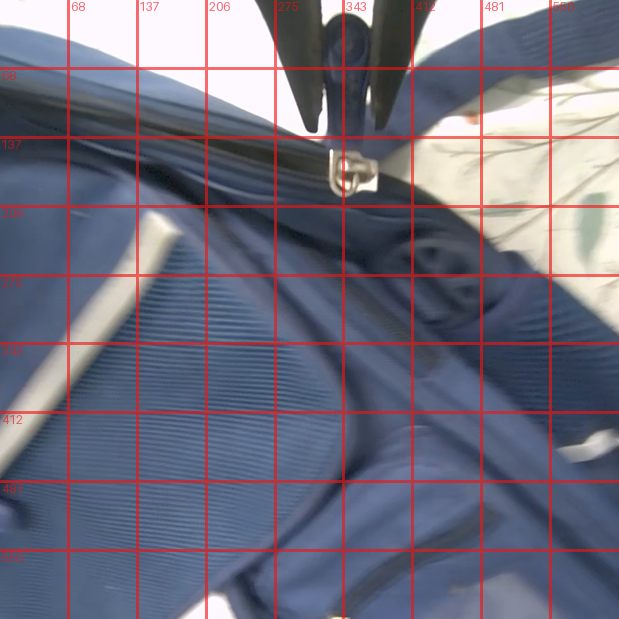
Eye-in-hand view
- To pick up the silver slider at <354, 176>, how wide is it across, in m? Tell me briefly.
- Looks like 0.013 meters.
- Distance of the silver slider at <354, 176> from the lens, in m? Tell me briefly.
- About 0.087 meters.
